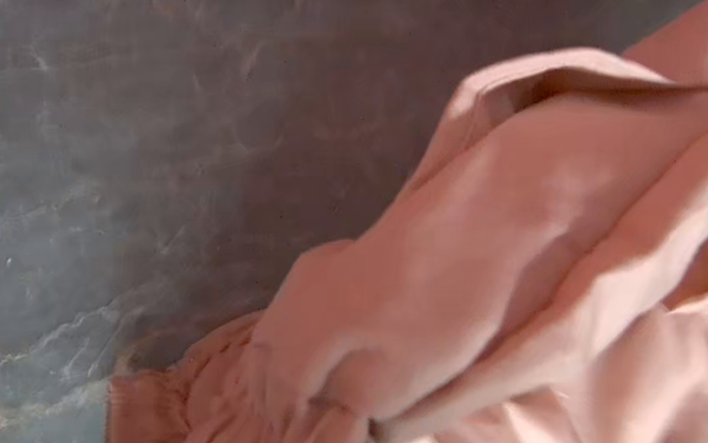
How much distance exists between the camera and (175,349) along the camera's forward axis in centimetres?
35.2

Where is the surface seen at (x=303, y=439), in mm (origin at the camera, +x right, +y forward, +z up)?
(-9, 96, -33)

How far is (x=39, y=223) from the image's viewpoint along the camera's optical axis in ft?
1.139

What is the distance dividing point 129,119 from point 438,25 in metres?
0.236

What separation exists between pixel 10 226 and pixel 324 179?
201 millimetres

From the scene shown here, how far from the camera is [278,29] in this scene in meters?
0.401

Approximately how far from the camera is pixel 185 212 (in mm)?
366

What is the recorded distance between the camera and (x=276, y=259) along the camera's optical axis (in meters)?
0.374

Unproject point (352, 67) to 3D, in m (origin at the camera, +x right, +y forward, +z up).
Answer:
(-0.002, 0.407, 0.106)

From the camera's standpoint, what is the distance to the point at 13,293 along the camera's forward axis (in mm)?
338

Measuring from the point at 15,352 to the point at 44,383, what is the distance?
0.024 metres

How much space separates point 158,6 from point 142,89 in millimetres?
61

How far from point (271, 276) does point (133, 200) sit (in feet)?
0.330

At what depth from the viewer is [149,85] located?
1.230ft

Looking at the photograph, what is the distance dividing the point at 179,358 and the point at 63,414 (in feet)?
0.231

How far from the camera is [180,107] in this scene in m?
0.377

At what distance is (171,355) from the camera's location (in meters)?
0.351

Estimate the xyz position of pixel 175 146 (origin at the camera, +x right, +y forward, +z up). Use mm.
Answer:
(-121, 372, 48)
